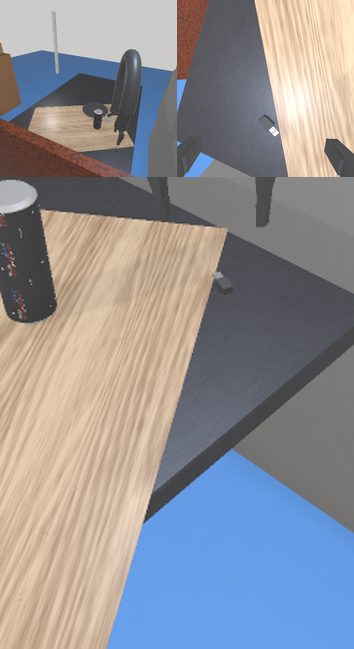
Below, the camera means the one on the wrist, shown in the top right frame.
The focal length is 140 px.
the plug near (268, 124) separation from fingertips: 7.7 cm
